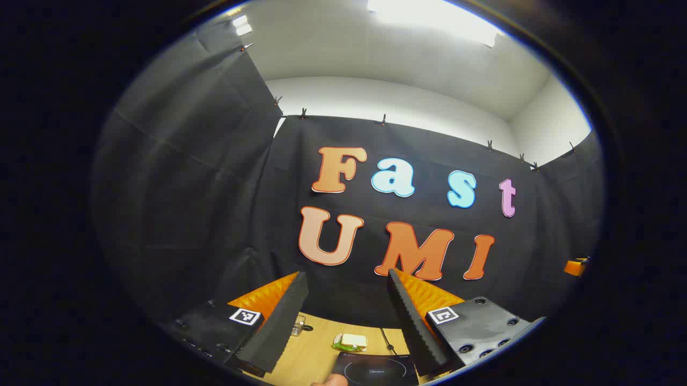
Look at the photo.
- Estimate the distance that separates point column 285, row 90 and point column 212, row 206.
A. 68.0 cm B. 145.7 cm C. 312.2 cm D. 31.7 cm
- C
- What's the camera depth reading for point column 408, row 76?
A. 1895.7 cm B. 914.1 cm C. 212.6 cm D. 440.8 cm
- C
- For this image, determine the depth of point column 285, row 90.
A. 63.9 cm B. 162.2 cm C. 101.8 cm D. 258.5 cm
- D
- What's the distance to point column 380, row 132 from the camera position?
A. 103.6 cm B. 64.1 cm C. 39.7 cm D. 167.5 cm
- A
